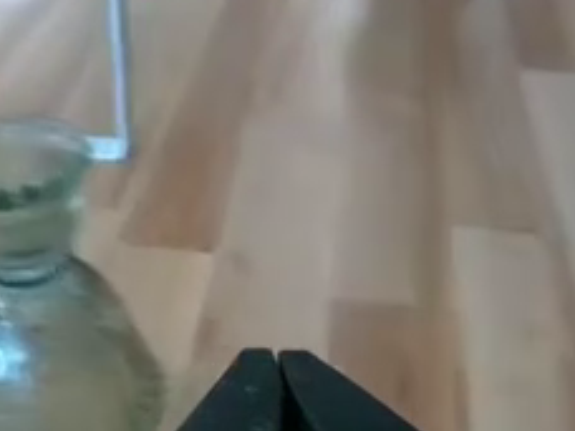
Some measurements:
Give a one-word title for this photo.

Tabletop

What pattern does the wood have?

It has staggered rectangular strips in lighter and darker brown tones.

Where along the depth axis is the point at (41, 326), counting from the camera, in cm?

21.0cm

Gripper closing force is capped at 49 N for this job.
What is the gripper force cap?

49 N

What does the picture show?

A blurry close view of a wooden surface with a clear glass vessel at the left, a thin pale bent piece behind it, and dark gripper tips at the bottom.

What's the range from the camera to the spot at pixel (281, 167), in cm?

36.2cm

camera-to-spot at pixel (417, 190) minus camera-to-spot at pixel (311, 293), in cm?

5.8cm

